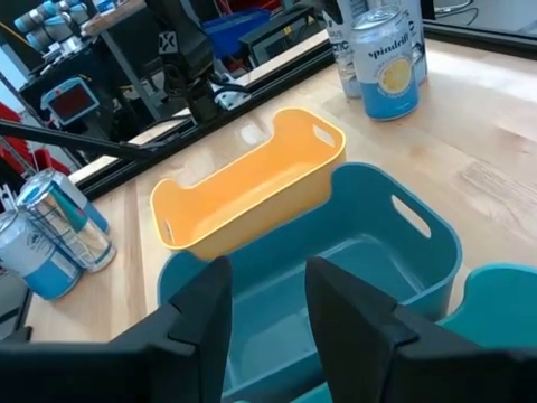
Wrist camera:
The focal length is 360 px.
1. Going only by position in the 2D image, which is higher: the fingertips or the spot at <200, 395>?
the fingertips
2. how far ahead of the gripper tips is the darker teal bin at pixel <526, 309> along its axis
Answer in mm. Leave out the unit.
65
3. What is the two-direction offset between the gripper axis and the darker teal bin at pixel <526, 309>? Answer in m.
right by 0.146, then down by 0.065
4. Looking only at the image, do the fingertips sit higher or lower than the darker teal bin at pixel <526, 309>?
higher
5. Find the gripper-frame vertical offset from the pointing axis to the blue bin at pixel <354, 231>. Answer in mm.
down by 87
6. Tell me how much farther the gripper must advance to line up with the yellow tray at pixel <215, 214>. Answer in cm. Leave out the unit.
33.9
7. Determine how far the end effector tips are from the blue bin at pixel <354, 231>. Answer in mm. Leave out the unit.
251
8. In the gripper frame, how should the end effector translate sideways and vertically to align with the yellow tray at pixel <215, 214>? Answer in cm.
left by 3.7, then down by 12.1
